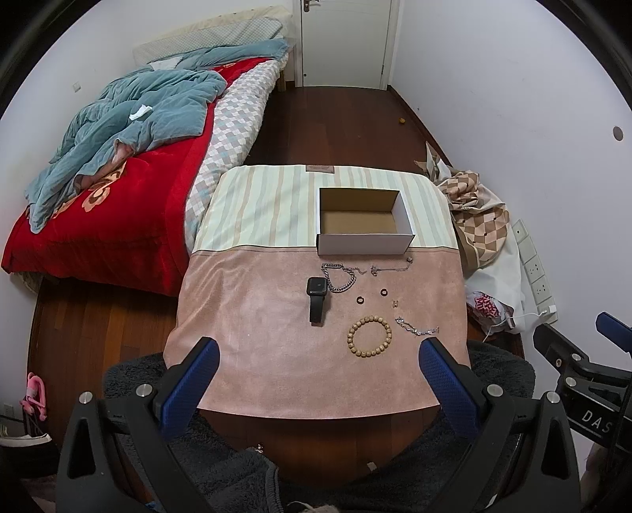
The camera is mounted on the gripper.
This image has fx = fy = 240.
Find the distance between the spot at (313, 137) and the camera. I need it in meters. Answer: 1.448 m
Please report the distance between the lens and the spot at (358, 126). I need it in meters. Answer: 1.540 m
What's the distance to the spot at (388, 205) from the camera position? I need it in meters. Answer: 0.522 m
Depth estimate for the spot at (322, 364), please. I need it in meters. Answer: 0.385 m
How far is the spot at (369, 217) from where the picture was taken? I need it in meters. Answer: 0.534 m
